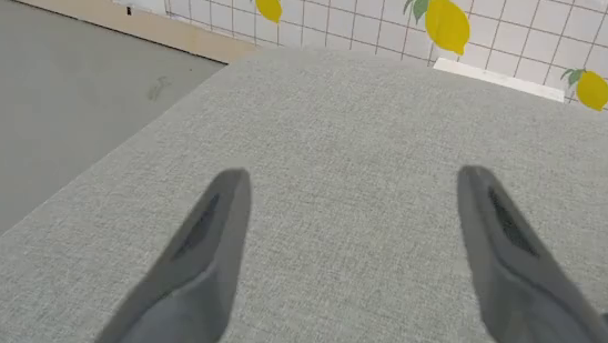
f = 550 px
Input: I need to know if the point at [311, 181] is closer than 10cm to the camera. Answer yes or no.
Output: no
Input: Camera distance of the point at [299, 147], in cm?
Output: About 34.7cm.
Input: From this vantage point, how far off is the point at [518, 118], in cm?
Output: Roughly 39.1cm.
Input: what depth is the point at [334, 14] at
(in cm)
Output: Looks like 98.4cm.
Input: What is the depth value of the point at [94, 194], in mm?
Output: The depth is 302mm.
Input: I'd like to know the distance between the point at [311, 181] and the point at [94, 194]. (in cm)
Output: They're about 11.9cm apart.
